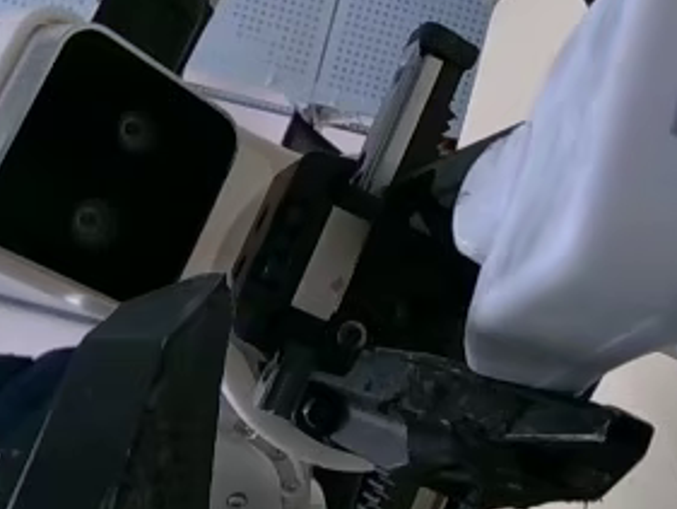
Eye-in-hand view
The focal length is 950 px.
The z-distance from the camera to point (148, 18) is 188 mm.
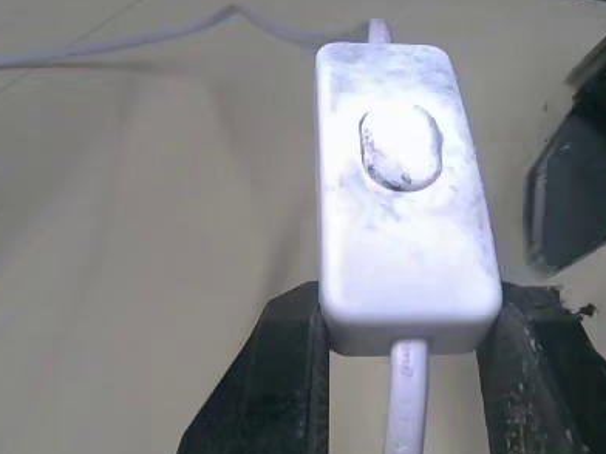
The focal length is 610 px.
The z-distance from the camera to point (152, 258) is 254 mm.
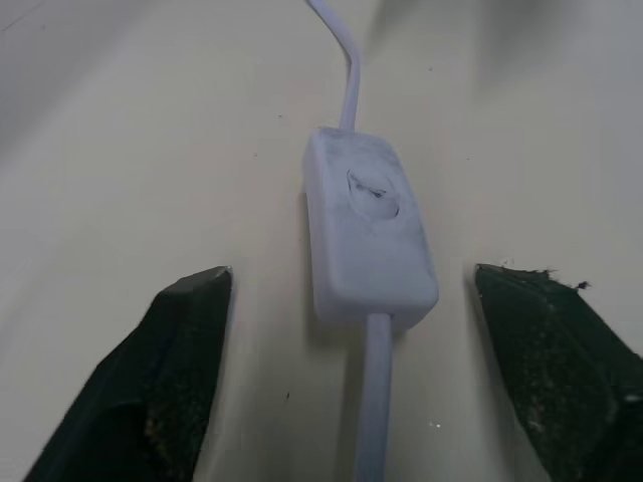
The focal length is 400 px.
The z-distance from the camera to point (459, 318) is 106 mm.
